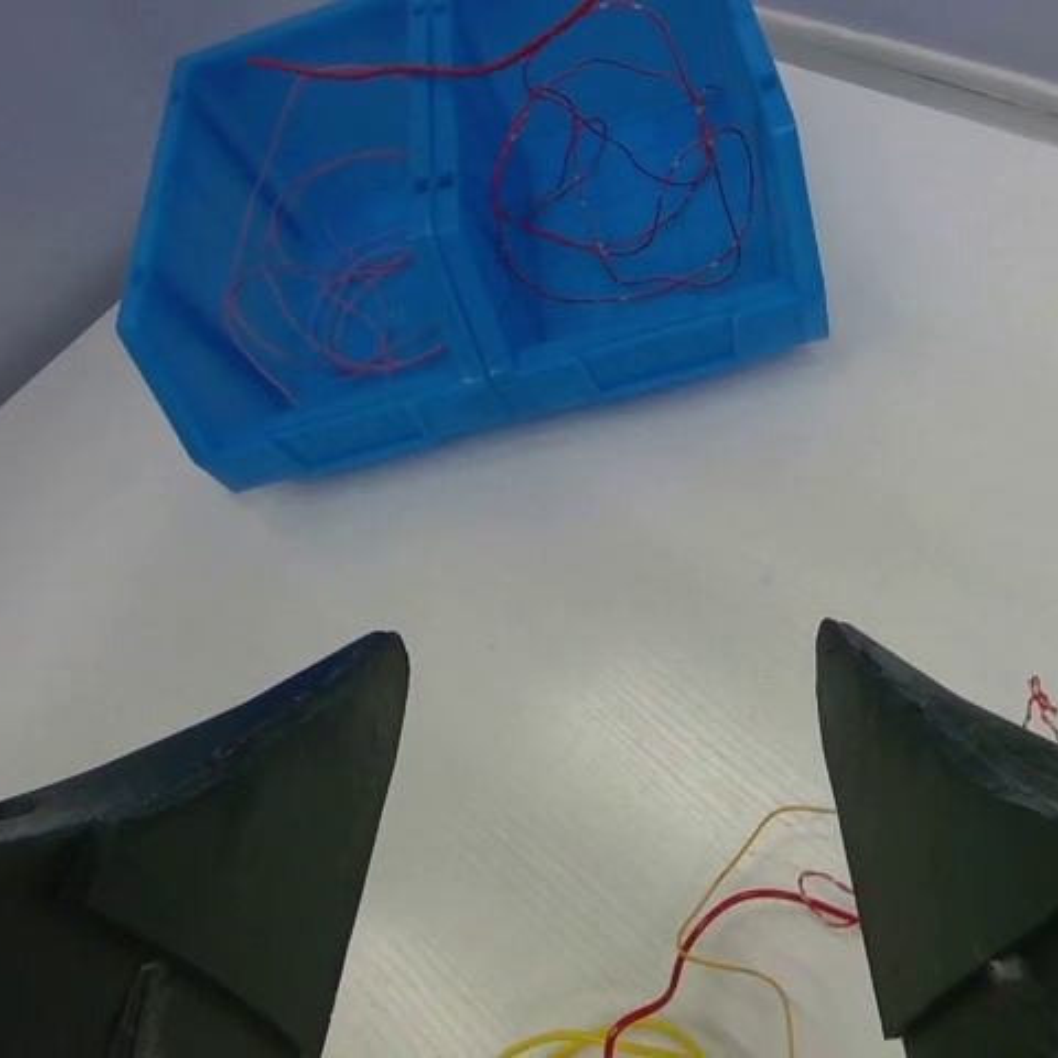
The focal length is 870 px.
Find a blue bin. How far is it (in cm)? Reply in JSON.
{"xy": [338, 307], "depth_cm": 51.1}
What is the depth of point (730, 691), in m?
0.353
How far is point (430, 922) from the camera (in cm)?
33.7
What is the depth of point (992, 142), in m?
0.456
